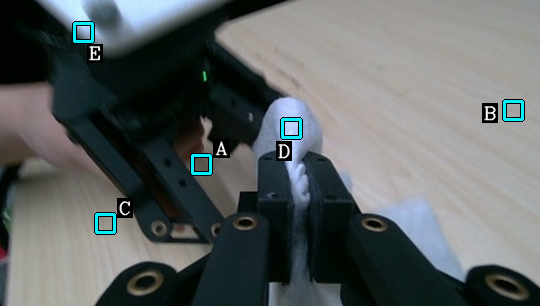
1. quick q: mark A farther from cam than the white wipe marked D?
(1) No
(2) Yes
2
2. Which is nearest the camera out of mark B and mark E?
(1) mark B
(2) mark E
2
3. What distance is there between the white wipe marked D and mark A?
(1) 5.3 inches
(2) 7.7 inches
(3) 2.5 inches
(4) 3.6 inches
1
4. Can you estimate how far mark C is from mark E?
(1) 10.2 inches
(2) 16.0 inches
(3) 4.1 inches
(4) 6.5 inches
4
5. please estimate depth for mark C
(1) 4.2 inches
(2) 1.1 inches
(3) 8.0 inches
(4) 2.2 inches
3
